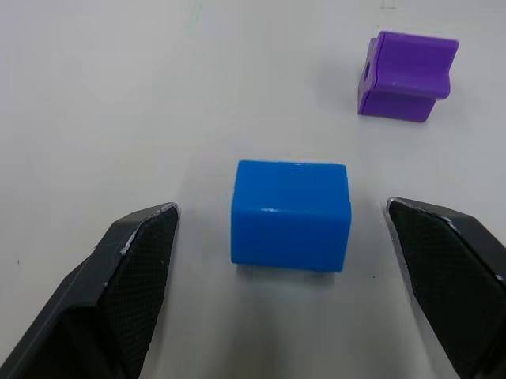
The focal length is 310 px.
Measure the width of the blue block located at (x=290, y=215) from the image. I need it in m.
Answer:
0.030 metres or so.
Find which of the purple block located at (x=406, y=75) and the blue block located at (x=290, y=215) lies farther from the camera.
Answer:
That would be the purple block.
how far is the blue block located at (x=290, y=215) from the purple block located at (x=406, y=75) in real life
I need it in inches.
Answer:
Around 3.0 inches, point to point.
